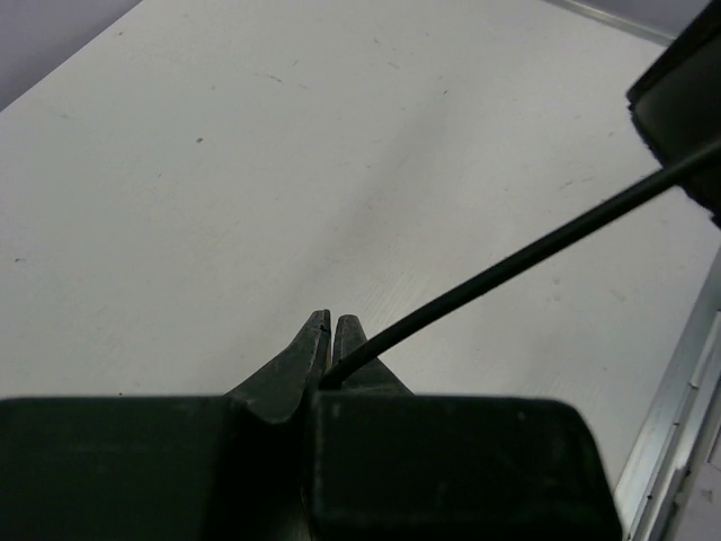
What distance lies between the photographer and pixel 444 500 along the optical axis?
1.16 inches

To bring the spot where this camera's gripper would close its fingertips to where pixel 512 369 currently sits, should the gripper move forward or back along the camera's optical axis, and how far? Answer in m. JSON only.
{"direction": "forward", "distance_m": 0.212}

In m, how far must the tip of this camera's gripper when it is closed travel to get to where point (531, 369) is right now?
0.267

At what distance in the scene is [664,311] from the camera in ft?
1.235

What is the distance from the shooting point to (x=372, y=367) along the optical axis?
0.096 metres

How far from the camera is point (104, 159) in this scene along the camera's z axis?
459mm

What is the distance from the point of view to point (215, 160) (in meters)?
0.453

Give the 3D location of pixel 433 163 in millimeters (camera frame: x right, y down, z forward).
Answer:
(81, -111, 443)

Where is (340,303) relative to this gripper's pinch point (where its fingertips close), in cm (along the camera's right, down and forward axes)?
(-0.4, 0.9, 23.9)

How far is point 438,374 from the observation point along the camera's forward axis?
36.2 cm

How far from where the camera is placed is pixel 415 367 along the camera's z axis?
365mm

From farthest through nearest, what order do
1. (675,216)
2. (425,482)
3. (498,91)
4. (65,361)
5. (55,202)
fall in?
(498,91), (55,202), (675,216), (65,361), (425,482)

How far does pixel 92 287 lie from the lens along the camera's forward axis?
402 millimetres

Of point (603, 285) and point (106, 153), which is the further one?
point (106, 153)

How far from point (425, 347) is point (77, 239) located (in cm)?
34.3

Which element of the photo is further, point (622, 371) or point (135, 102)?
point (135, 102)

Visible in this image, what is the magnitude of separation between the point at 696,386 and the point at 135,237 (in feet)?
1.663

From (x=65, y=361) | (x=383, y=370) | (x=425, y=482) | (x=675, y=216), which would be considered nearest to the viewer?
(x=425, y=482)

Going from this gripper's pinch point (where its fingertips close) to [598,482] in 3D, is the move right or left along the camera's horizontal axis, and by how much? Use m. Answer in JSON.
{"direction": "right", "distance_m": 0.023}

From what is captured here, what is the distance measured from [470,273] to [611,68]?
0.997 feet

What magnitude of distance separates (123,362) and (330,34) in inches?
16.67

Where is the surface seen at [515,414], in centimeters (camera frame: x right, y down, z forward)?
(1.2, 1.1, 3.3)

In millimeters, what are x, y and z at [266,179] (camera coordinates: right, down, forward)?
(-86, -95, 442)

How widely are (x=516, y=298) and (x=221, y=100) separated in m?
0.371

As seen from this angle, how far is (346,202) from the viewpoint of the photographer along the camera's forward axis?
0.429 m

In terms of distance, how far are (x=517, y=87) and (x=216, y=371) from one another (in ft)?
1.389

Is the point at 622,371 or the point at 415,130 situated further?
the point at 415,130
